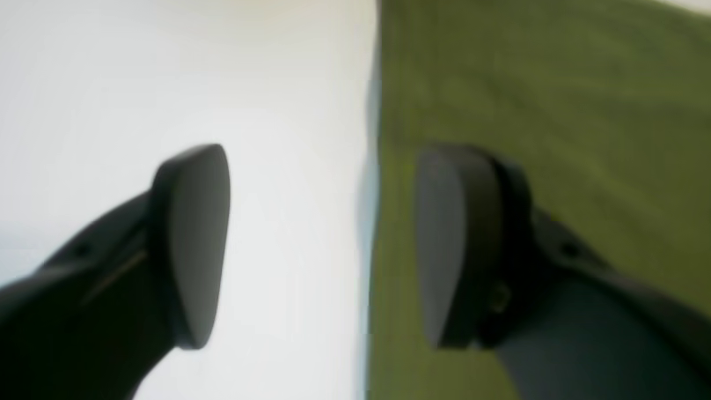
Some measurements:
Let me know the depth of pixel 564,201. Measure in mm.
Maybe 231 millimeters.
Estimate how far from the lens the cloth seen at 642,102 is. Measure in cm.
Depth: 25.3 centimeters.
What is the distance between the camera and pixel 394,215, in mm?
Depth: 212 millimeters.
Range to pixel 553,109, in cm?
That's 24.1 centimeters.
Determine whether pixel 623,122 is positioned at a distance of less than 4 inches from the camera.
No.
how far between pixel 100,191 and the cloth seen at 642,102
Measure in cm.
About 26.5 centimeters.
